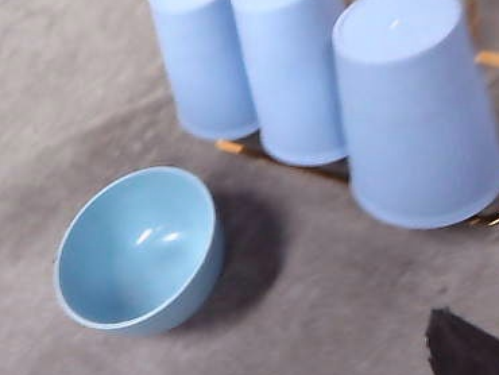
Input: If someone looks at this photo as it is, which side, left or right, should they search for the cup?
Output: right
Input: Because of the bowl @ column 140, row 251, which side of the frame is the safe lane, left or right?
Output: right
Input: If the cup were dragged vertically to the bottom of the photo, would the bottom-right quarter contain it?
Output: yes
